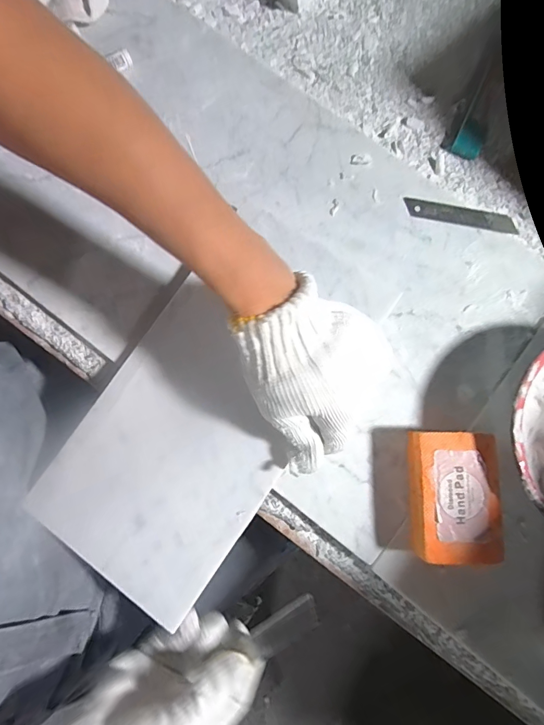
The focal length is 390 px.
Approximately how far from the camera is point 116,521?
0.298 meters

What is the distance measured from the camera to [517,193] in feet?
1.236

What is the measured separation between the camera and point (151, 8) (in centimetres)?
39.0

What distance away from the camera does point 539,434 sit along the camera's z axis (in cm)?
29.6

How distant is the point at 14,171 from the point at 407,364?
1.274 ft

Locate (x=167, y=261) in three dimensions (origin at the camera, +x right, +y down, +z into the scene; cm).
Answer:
(-9.1, -8.8, 34.4)

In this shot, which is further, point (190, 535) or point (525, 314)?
point (525, 314)

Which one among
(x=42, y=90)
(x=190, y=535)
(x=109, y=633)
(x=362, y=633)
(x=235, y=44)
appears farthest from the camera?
(x=362, y=633)

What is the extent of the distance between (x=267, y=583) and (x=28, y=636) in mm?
940

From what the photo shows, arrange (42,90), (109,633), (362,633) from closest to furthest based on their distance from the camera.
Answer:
(42,90) → (109,633) → (362,633)

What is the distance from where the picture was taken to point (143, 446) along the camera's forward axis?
30.7 centimetres

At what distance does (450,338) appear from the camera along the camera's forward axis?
341 mm

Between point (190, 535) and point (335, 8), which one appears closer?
point (190, 535)

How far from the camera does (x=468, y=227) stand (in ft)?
1.171

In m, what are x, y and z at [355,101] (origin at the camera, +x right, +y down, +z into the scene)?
(0.082, -0.257, 0.388)

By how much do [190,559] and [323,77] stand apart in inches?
17.82

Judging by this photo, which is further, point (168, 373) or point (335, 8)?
point (335, 8)

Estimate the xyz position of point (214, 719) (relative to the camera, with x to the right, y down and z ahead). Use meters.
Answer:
(-0.039, 0.243, 0.269)

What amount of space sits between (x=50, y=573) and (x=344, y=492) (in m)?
0.234

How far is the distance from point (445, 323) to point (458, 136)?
18.6 cm

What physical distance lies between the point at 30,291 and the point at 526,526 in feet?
1.493

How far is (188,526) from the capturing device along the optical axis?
0.294 meters

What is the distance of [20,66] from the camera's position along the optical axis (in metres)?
0.165
